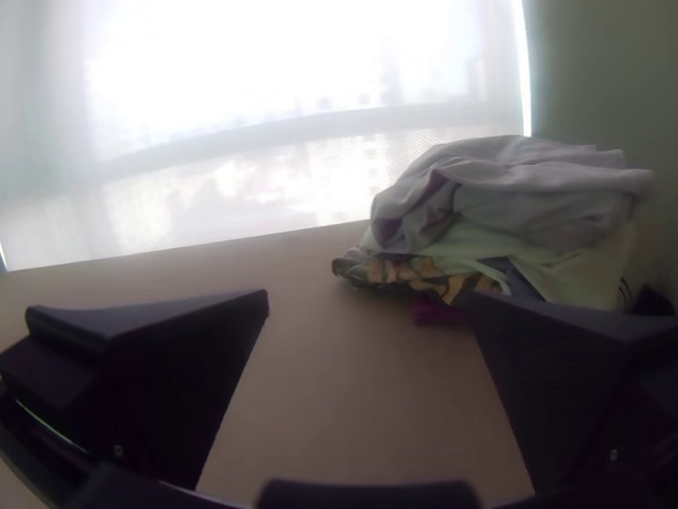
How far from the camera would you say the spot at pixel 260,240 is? About 55.5 centimetres.
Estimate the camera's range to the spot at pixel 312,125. About 67.5 centimetres.
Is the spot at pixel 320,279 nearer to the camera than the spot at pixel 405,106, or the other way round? The spot at pixel 320,279.
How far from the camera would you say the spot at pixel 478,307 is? About 9.4 centimetres.
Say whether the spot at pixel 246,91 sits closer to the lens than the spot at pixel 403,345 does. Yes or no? No.
